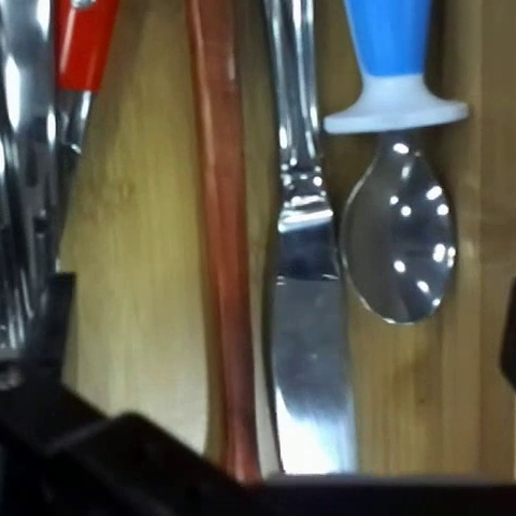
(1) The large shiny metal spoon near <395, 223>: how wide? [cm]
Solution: 2.4 centimeters
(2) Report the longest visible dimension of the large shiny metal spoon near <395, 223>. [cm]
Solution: 4.2 centimeters
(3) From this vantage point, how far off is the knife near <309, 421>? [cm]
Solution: 18.0 centimeters
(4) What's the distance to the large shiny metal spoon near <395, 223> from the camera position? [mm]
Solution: 171 millimeters
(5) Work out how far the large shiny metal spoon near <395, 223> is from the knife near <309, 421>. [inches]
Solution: 1.9 inches
